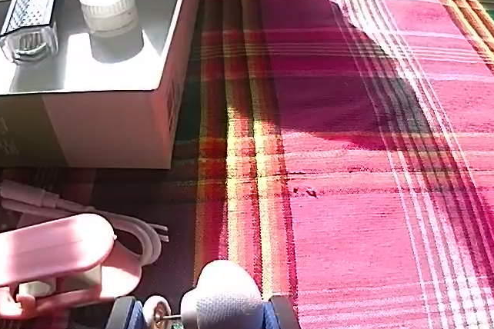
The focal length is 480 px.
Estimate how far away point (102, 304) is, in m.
0.14
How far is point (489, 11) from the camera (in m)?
0.23
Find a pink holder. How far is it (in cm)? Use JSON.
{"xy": [74, 257], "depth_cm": 11.8}
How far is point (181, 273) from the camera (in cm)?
14.0
